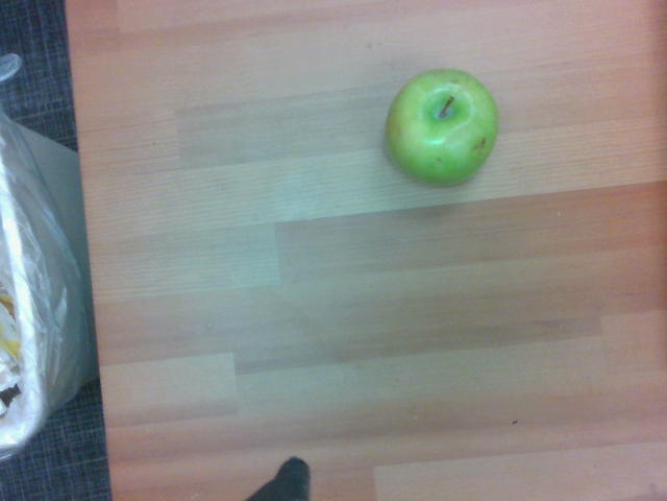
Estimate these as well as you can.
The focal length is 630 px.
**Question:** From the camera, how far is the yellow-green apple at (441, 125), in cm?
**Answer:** ~36.9cm

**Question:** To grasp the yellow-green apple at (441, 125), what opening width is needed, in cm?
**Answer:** ~6.5cm

